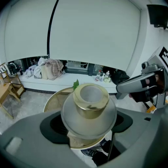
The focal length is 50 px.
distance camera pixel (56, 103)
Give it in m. Approx. 0.509 m.
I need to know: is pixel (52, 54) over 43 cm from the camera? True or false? True.
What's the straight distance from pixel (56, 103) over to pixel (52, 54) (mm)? Approx. 819 mm.
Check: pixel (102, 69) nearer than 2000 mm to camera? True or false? True.
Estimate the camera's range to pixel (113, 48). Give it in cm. Approx. 72.5 cm.
